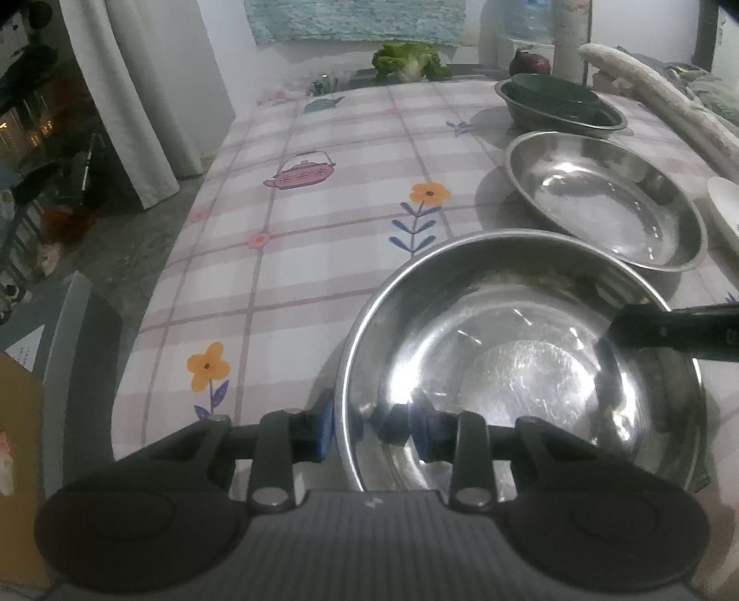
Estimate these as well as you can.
measured depth of the round steel bowl at (517, 370) (inches):
6.7
the counter at (324, 231) z-depth (inches):
10.7
the spot at pixel (474, 252) camera range (inches):
7.2
measured depth of the spot at pixel (319, 138) (inches):
15.0
